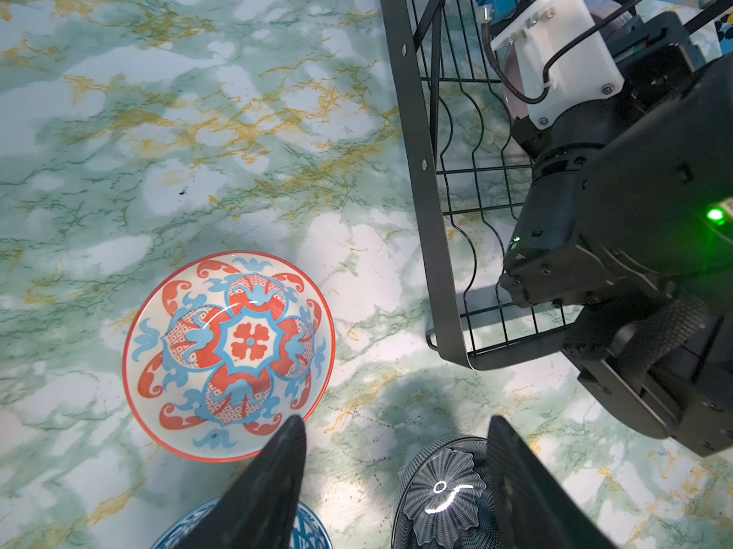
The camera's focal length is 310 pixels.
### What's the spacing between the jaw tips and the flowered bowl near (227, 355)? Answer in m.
0.193 m.

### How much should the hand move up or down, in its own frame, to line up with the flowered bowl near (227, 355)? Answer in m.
Down 0.083 m.

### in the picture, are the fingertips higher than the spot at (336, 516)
Yes.

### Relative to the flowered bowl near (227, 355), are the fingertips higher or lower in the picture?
Lower.

